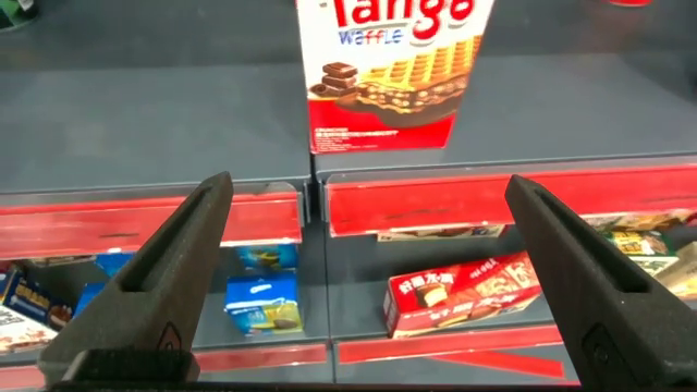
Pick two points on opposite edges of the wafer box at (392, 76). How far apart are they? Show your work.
Physical size ~ 9.5 cm
Endpoints: (305, 76), (469, 76)
Apparent size = 469 - 305 = 164 px
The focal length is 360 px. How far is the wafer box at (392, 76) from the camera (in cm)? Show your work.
Depth = focal length * physical size / apparent size = 360 * 9.5 / 164 = 20.9 cm
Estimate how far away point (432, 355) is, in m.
0.57
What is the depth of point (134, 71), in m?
0.31
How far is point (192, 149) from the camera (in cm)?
25.6
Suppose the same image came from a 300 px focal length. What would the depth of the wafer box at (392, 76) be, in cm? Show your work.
Depth = focal length * physical size / apparent size = 300 * 9.5 / 164 = 17.4 cm
